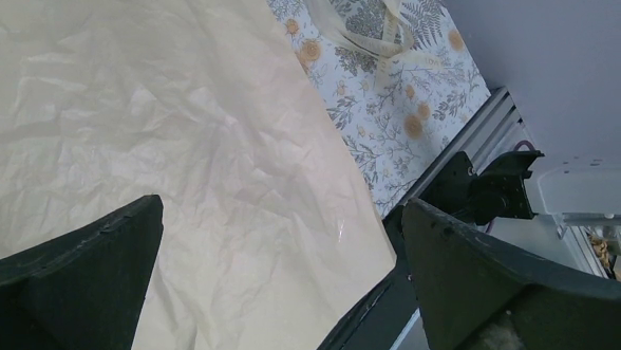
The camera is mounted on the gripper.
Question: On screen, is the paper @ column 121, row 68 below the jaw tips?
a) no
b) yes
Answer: a

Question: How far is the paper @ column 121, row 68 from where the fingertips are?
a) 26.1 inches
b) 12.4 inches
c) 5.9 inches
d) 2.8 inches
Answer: b

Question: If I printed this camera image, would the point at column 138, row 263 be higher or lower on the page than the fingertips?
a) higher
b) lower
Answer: b

